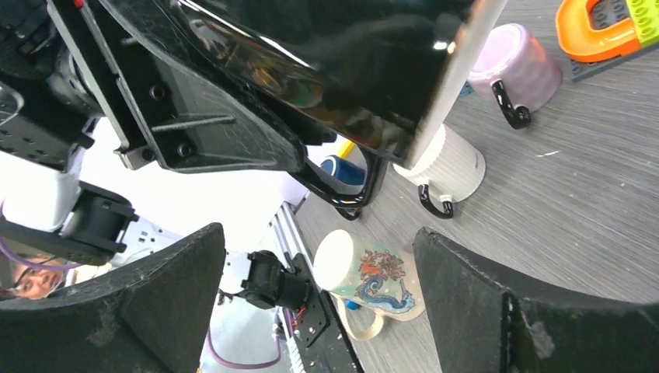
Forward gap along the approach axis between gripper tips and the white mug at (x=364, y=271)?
9.5 cm

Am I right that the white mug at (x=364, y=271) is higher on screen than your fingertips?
No

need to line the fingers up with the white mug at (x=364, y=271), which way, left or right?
Right

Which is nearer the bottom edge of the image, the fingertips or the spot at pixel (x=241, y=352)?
The spot at pixel (x=241, y=352)

